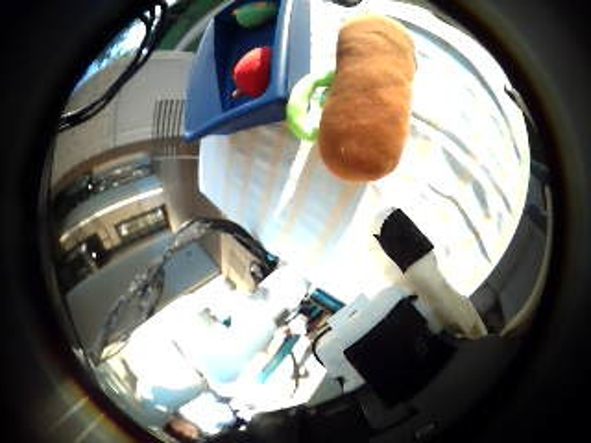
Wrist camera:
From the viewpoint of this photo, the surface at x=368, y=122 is 8.4 centimeters away.
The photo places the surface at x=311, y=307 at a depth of 50.4 centimeters.
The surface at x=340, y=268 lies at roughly 23.2 centimeters from the camera.
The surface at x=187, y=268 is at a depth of 277.0 centimeters.
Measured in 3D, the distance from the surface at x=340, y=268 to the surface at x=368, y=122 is 21.9 centimeters.
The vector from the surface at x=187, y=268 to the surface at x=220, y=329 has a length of 370.4 centimeters.
